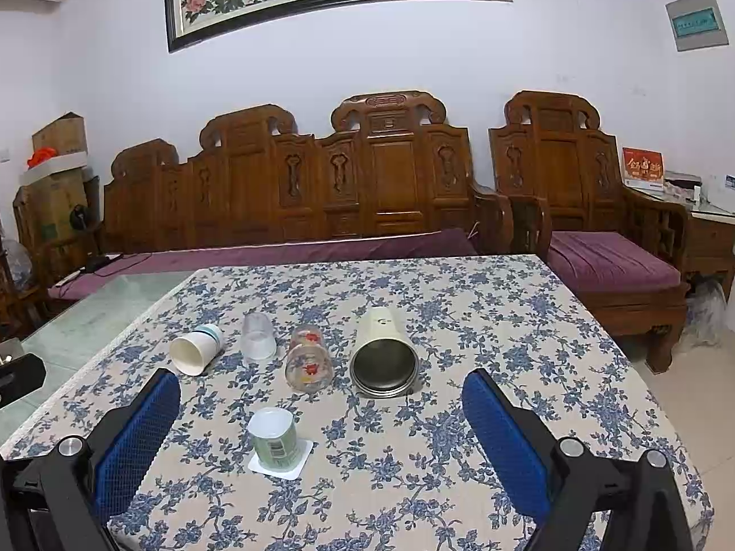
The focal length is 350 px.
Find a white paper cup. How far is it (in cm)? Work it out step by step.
Position in the image: (192, 350)
Opposite edges: (184, 335), (211, 361)
Size in pixels = √((211 − 184)² + (361 − 335)²) = 37 px
Actual size ≈ 5.9 cm
Depth = focal length × actual size / size in pixels = 350 × 5.9 / 37 = 55.8 cm
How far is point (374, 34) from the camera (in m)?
1.337
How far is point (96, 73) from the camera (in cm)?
169.3
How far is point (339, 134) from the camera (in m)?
1.519
